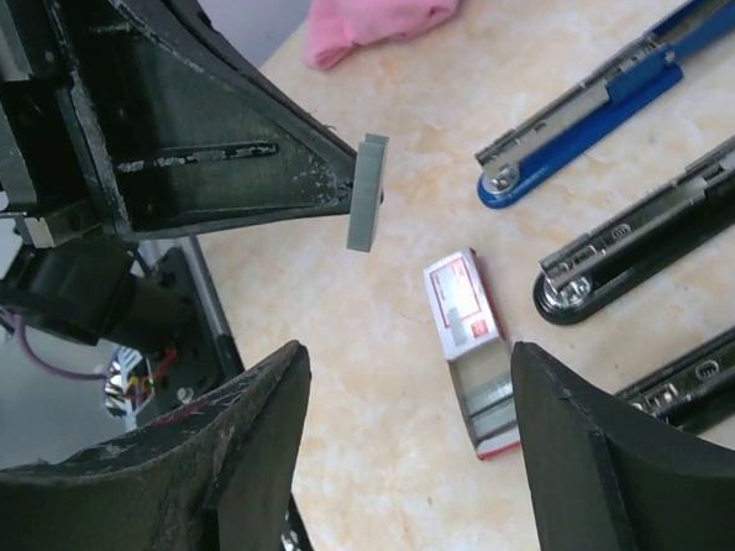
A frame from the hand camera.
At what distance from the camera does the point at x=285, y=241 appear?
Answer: 49.8 centimeters.
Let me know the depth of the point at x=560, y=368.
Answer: 11.5 centimeters.
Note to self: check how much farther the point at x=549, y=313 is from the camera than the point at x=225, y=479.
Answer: 22.0 centimeters.
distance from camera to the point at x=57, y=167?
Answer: 16.9 centimeters.
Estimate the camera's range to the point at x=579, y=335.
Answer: 29.8 centimeters.
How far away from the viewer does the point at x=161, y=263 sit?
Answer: 58.4 centimeters.
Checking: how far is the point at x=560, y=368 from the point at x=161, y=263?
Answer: 53.6 centimeters.
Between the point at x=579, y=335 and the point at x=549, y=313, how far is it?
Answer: 2.2 centimeters.
